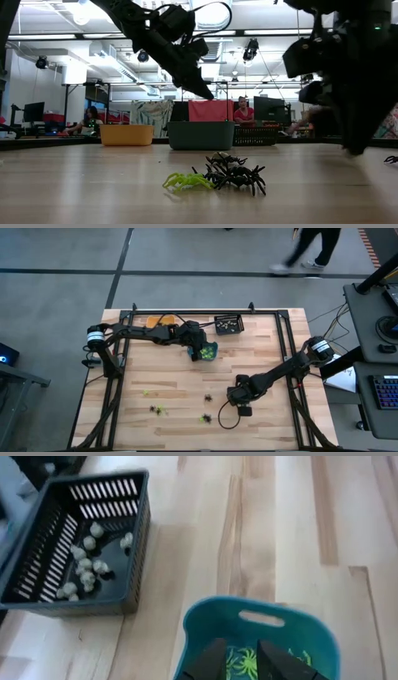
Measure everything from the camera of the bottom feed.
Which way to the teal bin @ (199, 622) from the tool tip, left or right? left
